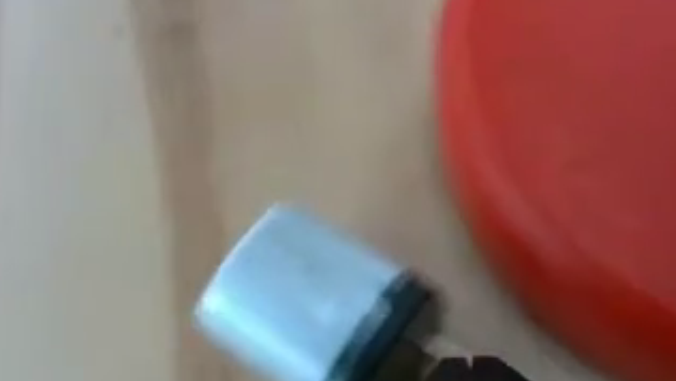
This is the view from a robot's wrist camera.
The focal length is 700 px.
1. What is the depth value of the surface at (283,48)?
about 176mm
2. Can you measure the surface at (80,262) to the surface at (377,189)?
about 68mm
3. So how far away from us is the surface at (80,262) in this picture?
about 159mm
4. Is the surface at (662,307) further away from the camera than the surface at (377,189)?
no
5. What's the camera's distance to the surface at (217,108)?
about 172mm
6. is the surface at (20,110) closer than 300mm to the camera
yes
